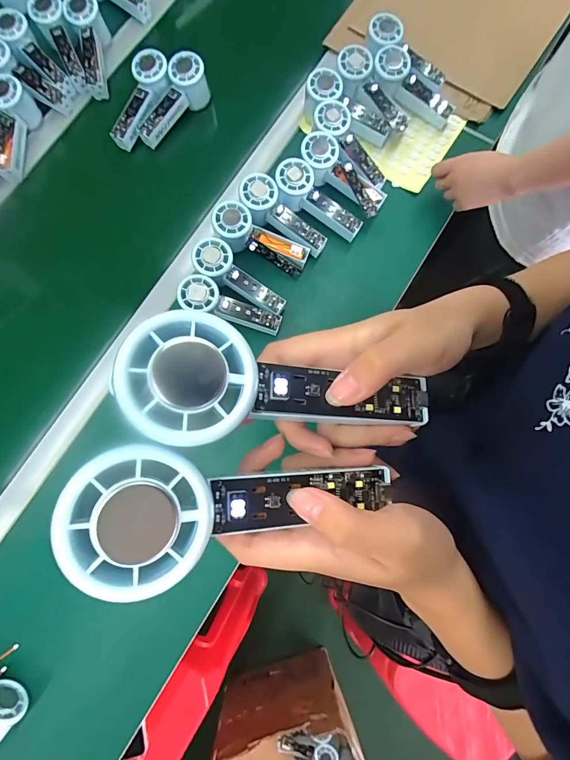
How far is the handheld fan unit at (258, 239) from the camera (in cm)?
57.0
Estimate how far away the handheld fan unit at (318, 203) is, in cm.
58.9
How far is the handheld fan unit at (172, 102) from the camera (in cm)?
63.1
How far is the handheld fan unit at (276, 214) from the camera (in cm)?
58.4
